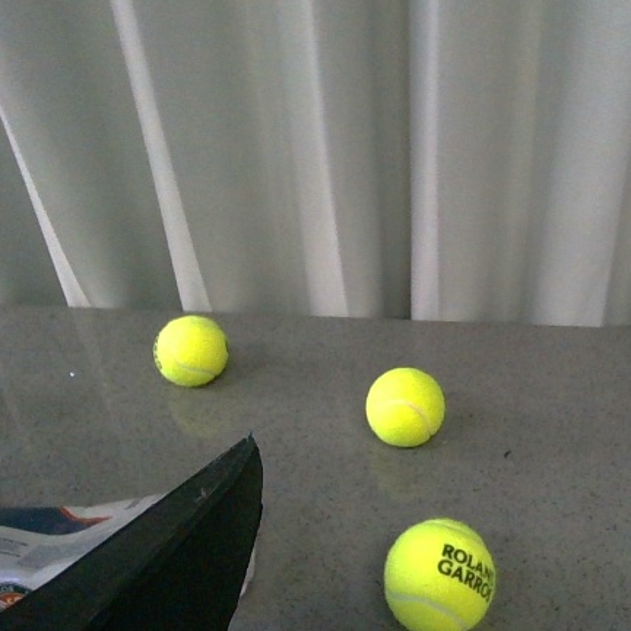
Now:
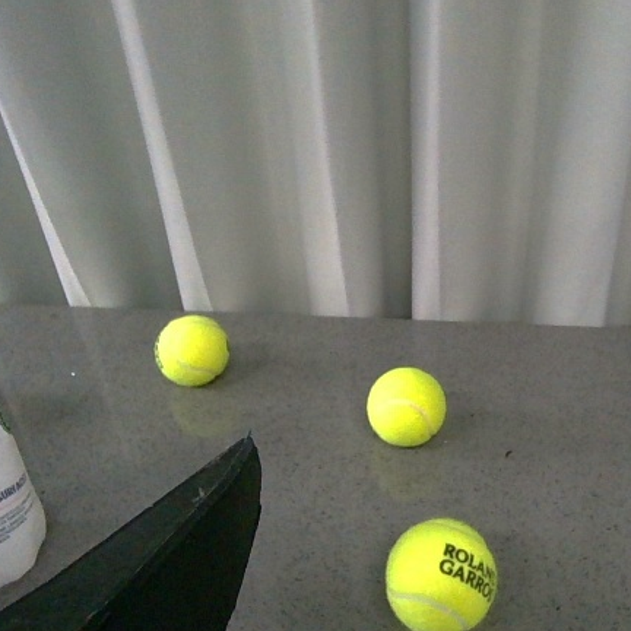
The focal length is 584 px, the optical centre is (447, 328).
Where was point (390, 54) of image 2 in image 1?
[389, 55]
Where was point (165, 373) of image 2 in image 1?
[164, 373]
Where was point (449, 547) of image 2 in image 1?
[447, 547]
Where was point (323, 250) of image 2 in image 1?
[322, 251]
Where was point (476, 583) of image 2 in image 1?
[475, 583]
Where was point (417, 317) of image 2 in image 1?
[415, 318]
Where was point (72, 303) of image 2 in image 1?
[71, 303]
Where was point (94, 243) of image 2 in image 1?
[93, 244]
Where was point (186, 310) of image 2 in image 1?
[185, 310]
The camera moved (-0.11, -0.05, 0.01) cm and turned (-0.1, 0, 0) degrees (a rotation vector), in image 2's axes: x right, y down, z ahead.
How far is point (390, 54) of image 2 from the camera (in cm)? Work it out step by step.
Same point in image 1: (389, 55)
Lens distortion: small
Without the rotation = (389, 55) rotated by (0.1, 0, 0) degrees = (389, 54)
Parallax in x = 389 - 390 = -1 px, too small to triangulate
Depth ~ 58.4 cm
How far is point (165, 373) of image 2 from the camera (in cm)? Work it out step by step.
Same point in image 1: (164, 373)
Lens distortion: small
Without the rotation = (164, 373) rotated by (0.1, 0, 0) degrees = (164, 372)
Parallax in x = 164 - 165 = -1 px, too small to triangulate
Depth ~ 55.7 cm
